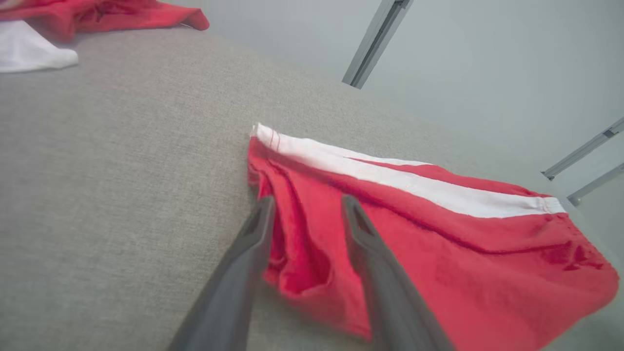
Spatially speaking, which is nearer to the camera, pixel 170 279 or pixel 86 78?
pixel 170 279

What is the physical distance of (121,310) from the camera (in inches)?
3.99

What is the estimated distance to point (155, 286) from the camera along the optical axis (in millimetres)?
111

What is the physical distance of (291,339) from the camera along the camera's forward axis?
0.393 feet

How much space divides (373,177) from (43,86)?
9.52 inches

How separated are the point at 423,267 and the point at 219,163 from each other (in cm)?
15.3

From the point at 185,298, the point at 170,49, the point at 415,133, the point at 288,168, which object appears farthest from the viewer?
the point at 415,133

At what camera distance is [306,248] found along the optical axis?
13.7 cm

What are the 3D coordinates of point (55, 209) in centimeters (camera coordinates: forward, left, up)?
(11.3, 12.6, -1.9)

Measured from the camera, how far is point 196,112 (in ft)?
0.627

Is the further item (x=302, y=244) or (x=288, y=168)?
(x=288, y=168)

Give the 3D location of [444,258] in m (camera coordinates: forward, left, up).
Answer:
(0.165, -0.092, -0.061)

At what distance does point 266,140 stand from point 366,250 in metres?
0.111

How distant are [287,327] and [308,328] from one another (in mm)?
12

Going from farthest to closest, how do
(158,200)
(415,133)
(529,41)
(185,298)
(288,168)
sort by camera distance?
(529,41), (415,133), (288,168), (158,200), (185,298)

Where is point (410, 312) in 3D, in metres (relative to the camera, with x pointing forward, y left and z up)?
(0.061, -0.025, -0.036)

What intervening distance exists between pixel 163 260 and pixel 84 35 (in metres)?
0.230

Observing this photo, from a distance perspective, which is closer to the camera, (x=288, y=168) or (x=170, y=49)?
(x=288, y=168)

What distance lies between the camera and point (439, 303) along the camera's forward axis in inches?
5.65

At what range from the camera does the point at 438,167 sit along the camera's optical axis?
243 mm

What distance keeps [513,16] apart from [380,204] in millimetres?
737

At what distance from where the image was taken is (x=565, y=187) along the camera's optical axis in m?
0.911

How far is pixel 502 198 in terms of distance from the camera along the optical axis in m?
0.230
